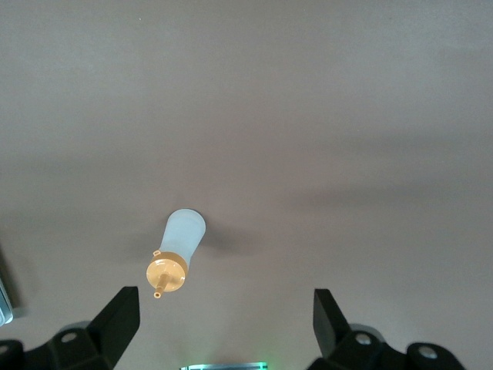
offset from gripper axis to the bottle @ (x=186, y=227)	Left: 89 millimeters, then down: 45 millimeters.
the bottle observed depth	489 millimeters.
